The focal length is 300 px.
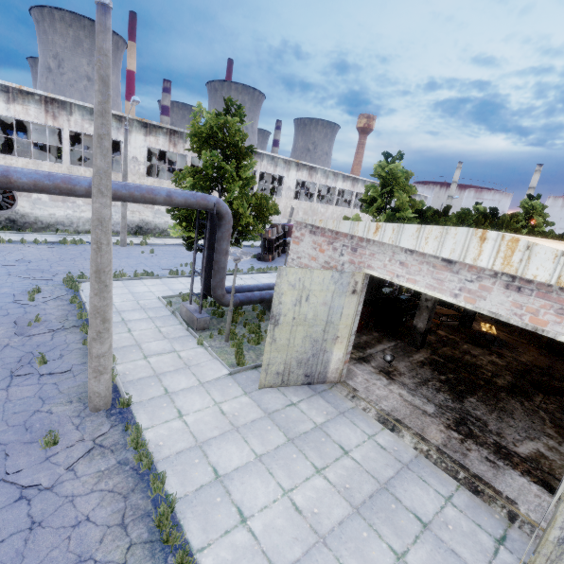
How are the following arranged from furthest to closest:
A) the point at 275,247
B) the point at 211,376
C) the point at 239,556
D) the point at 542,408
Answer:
1. the point at 275,247
2. the point at 542,408
3. the point at 211,376
4. the point at 239,556

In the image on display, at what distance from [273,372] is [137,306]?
7.80m

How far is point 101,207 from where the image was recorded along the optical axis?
613cm

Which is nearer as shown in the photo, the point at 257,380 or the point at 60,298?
the point at 257,380

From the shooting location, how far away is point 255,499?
6090mm

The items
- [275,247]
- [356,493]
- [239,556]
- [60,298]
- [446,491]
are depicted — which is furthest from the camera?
[275,247]

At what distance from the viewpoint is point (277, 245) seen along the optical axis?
91.3 feet

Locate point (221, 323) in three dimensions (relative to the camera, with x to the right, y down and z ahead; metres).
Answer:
(-2.66, 1.79, 13.35)

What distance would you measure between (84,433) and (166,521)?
2995 millimetres

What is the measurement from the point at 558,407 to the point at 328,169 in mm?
35094

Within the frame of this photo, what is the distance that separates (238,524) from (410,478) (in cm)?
410

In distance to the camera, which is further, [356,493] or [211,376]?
[211,376]

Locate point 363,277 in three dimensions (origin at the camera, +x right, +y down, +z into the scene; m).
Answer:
(2.47, -0.14, 9.21)

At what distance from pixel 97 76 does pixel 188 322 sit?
29.9 ft

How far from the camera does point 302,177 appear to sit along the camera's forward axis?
38.2 meters

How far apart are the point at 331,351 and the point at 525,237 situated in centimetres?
577

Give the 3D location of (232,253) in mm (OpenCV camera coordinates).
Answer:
(-4560, -2675, 27511)

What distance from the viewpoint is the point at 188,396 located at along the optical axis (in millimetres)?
8569

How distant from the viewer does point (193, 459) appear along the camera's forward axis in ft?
21.9

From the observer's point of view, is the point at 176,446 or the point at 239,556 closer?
the point at 239,556

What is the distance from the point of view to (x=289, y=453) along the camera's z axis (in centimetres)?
728

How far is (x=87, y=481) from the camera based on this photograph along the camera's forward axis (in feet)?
19.1

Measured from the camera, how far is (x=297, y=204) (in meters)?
39.2
